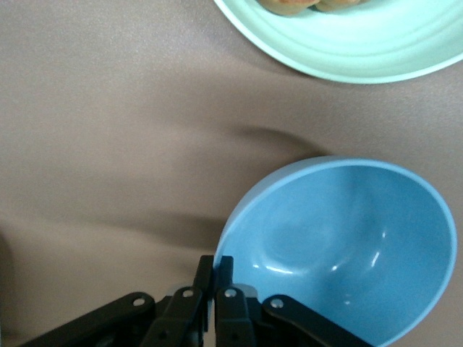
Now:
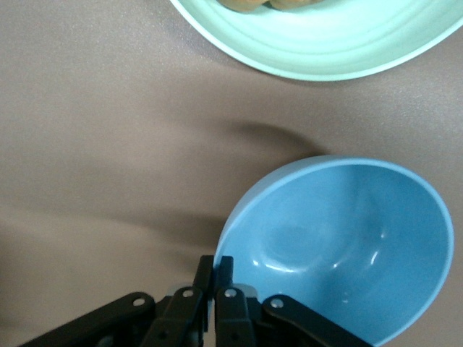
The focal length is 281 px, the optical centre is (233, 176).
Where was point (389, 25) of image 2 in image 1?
[439, 22]
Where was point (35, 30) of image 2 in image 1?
[74, 42]
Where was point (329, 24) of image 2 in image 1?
[375, 25]
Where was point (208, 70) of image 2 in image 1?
[249, 76]
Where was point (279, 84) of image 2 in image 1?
[321, 87]
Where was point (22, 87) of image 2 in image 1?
[60, 99]
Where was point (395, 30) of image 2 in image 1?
[446, 27]
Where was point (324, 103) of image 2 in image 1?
[367, 105]
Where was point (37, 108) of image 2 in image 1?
[74, 120]
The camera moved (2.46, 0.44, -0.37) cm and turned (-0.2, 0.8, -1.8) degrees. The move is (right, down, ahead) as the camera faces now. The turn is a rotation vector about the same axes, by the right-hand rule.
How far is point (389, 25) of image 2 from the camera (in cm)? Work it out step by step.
Same point in image 1: (439, 22)
Lens distortion: small
Corrected for the turn = (439, 22) rotated by (0.2, -0.8, 1.8) degrees = (438, 29)
Shift in x = 438 - 389 = 49 px
Pixels from centre = 438 - 233 = 205 px
Depth = (focal length * move right - pixels from centre * move ahead) / shift = (281 * 2.46 - 205 * (-0.37)) / 49 = (691.26 - (-75.85)) / 49 = 767.11 / 49 = 15.7 cm
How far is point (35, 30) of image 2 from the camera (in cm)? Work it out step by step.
Same point in image 1: (74, 42)
Lens distortion: small
Corrected for the turn = (74, 42) rotated by (0.2, -0.8, 1.8) degrees = (73, 35)
Shift in x = 73 - 35 = 38 px
Pixels from centre = 73 - 233 = -160 px
Depth = (focal length * move right - pixels from centre * move ahead) / shift = (281 * 2.46 - (-160) * (-0.37)) / 38 = (691.26 - 59.2) / 38 = 632.06 / 38 = 16.6 cm
